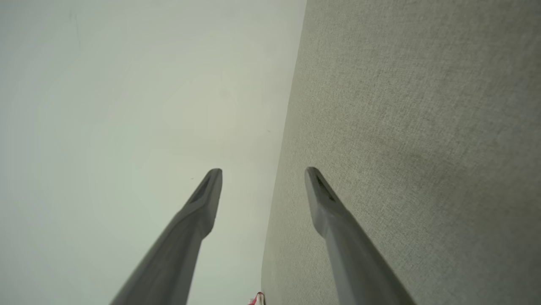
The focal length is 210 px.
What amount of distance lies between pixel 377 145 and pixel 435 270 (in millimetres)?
95

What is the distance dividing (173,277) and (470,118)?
15.7 centimetres

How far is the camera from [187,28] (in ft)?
1.67

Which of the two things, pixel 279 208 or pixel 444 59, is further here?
pixel 279 208

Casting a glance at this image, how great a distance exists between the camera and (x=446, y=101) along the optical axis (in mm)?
119

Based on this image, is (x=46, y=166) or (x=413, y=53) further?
(x=46, y=166)

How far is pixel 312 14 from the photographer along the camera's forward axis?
1.008ft

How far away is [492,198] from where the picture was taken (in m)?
0.10

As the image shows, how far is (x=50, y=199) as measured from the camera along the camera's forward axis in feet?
2.26

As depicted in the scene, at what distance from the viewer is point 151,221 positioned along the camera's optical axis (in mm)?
792

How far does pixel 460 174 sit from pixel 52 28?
80.0 centimetres

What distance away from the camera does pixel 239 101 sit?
611 millimetres

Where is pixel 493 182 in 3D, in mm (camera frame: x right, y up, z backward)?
(112, -7, -99)

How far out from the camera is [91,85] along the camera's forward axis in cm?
53.9

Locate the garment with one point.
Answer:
(257, 298)

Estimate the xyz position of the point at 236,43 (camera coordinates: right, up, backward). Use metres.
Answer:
(-0.088, 0.327, -0.538)

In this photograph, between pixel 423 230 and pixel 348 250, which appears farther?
pixel 423 230

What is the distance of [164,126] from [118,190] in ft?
1.00
